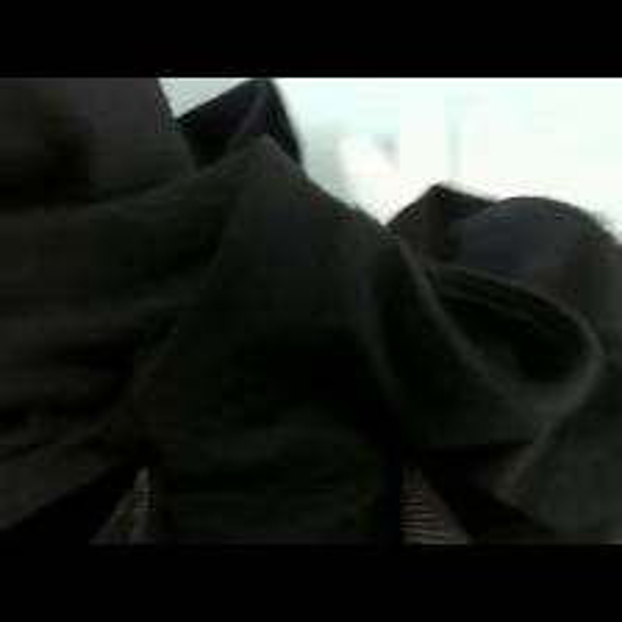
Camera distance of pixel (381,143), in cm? 19 centimeters from the camera.
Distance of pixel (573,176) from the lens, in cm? The depth is 20 centimeters.
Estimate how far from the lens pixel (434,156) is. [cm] Estimated at 19 centimeters.
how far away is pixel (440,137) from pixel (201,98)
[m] Looks like 0.07 meters.
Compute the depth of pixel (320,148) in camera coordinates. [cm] Close to 18 centimeters.
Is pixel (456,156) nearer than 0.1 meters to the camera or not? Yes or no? No.
